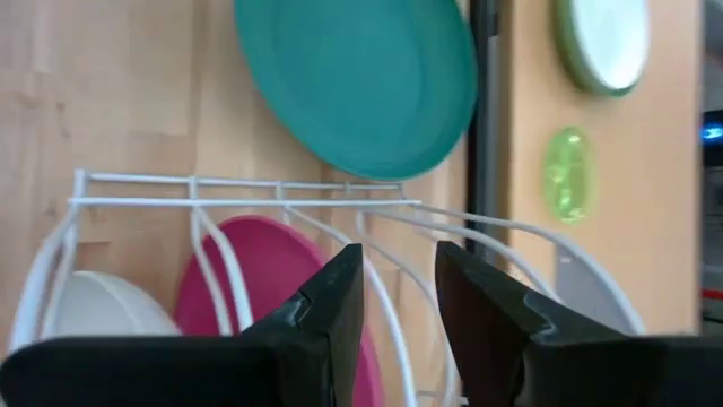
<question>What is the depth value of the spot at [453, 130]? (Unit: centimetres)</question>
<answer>36.3 centimetres</answer>
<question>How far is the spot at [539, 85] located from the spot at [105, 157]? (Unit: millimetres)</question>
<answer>545 millimetres</answer>
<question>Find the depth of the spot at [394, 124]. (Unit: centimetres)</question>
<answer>36.0 centimetres</answer>
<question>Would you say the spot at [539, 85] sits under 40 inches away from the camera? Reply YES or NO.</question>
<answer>YES</answer>
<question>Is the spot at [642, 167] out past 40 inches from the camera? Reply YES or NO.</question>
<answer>NO</answer>
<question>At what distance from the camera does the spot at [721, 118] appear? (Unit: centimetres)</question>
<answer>181.0 centimetres</answer>
